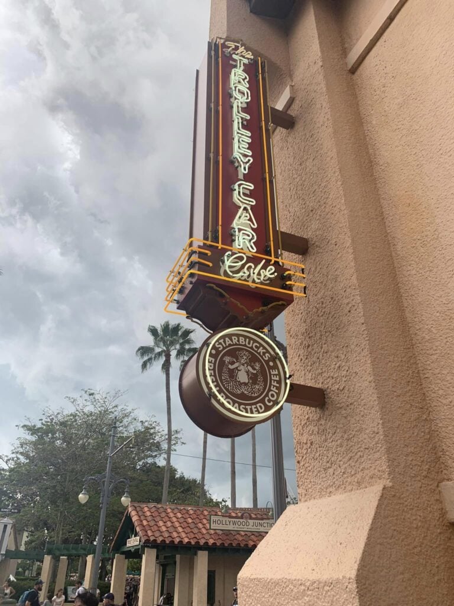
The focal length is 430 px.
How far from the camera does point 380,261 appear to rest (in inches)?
180

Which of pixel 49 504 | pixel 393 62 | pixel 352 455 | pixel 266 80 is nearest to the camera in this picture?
pixel 352 455

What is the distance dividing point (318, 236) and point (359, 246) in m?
0.64

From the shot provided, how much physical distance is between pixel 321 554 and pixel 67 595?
33420mm

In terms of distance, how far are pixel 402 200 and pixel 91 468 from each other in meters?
34.5

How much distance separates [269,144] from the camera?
6.06 meters

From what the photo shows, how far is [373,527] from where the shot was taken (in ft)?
9.99

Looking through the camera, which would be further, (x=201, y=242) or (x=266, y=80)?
(x=266, y=80)

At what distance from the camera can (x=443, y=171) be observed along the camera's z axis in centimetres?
432

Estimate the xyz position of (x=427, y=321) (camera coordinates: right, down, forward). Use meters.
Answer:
(1.90, 0.17, 4.12)

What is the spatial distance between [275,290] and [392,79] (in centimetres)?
319

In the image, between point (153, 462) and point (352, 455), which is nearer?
point (352, 455)

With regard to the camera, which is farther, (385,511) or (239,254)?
(239,254)

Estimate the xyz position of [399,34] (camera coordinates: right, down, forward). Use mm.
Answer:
(2183, -3396, 5504)

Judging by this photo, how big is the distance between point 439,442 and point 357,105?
4464mm

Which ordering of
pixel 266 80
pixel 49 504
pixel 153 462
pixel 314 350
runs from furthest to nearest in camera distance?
pixel 153 462 → pixel 49 504 → pixel 266 80 → pixel 314 350

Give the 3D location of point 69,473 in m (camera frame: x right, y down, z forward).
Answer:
(-12.08, 13.08, 33.31)

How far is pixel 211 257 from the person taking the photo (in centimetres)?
458

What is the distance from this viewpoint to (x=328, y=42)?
253 inches

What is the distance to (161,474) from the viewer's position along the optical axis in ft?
131

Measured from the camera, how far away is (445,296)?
3971mm

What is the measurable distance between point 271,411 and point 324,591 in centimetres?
136

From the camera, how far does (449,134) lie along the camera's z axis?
436cm
